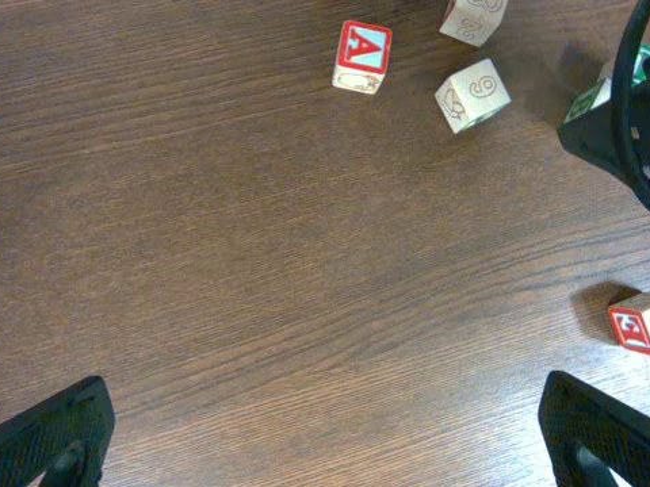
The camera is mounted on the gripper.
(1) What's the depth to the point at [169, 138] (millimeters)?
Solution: 282
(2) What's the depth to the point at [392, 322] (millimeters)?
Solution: 285
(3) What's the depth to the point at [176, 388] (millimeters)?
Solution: 273
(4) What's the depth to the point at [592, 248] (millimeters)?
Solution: 298
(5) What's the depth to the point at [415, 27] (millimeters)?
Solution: 298
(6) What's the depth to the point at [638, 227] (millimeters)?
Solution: 302
